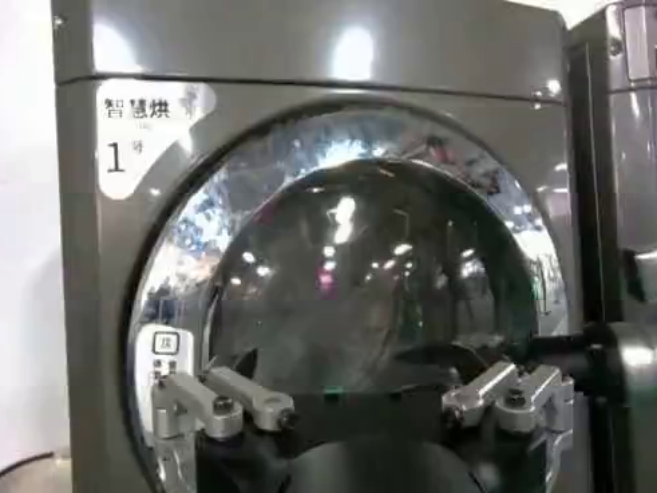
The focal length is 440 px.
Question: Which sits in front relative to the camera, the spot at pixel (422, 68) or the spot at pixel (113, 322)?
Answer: The spot at pixel (113, 322) is closer.

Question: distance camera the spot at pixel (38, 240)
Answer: The depth is 115.7 centimetres.

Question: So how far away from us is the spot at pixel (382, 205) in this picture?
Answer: I'd say 56.2 centimetres.

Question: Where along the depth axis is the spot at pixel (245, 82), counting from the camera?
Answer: The depth is 50.0 centimetres.

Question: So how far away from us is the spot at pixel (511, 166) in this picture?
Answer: That's 58.0 centimetres.

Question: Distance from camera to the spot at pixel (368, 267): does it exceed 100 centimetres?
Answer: no

